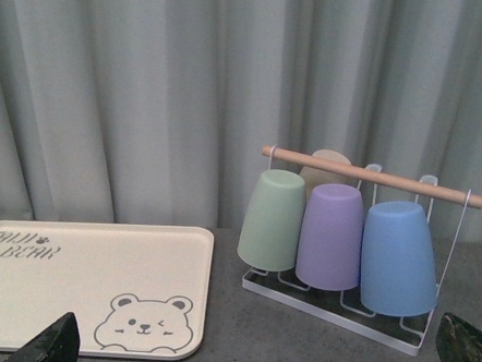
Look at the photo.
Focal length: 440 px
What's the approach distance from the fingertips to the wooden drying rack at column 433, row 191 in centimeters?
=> 34.1 cm
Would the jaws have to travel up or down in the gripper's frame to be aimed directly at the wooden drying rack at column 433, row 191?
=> down
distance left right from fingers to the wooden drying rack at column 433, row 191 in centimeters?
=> 22.4 cm right
